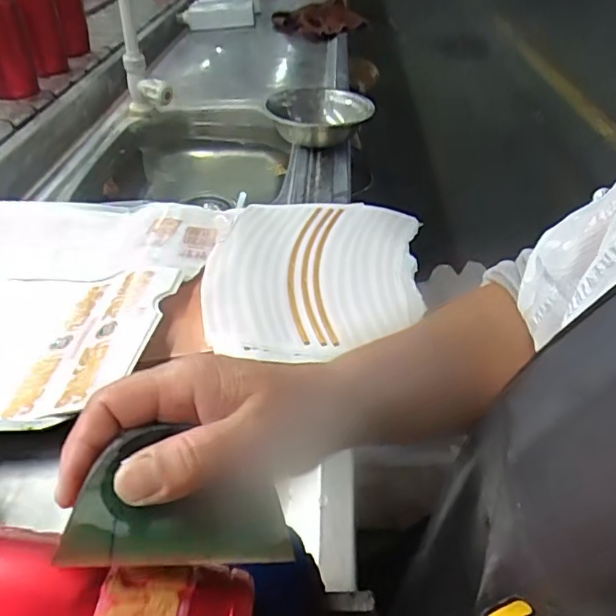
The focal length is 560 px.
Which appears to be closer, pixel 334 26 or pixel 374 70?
pixel 334 26

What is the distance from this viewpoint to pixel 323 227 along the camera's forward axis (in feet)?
2.030

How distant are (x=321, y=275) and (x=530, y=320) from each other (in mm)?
255

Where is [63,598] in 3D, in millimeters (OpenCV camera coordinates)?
(-93, 110, 212)

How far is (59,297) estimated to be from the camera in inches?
22.79

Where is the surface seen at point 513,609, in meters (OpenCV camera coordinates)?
(0.076, 0.112, 0.206)

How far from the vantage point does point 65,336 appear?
499mm

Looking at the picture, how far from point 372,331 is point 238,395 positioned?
282 millimetres

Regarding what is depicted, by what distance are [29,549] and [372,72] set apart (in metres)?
1.847

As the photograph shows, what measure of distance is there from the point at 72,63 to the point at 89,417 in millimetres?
1200

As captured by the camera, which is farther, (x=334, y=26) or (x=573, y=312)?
(x=334, y=26)

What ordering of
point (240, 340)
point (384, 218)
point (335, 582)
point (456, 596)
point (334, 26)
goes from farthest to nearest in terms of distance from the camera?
point (334, 26) → point (384, 218) → point (240, 340) → point (335, 582) → point (456, 596)

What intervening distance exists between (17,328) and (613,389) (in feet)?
1.807

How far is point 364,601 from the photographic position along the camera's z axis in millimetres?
282

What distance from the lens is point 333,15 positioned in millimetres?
1306

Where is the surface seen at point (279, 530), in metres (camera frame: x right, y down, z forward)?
(-0.012, 0.094, 0.237)

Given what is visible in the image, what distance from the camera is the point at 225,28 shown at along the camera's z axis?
1.687 meters

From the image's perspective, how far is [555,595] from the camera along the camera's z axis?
19.0cm

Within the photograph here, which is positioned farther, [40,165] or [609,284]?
[40,165]

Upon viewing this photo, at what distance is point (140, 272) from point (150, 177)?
1.651 ft

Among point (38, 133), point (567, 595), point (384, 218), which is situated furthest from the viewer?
point (38, 133)

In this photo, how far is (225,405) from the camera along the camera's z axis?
0.233 m

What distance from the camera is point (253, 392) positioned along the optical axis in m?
0.235
